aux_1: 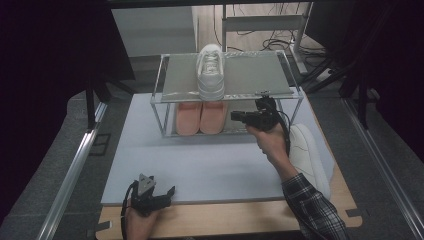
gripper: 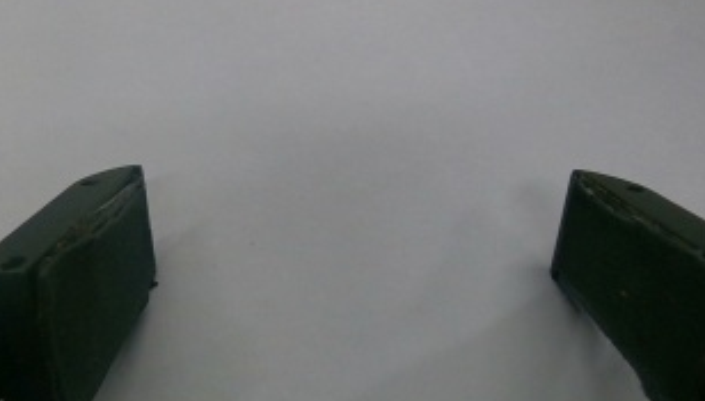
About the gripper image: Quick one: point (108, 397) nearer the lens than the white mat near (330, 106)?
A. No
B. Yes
B
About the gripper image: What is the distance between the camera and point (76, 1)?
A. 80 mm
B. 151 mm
B
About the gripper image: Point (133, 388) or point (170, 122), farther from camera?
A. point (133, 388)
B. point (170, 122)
B
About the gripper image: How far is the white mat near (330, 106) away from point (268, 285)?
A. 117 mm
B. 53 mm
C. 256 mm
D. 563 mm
B
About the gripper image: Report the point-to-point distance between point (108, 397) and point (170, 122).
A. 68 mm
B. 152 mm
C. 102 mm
A
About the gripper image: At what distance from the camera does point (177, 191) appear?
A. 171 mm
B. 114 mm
B
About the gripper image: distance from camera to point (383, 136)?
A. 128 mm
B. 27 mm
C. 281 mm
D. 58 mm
A
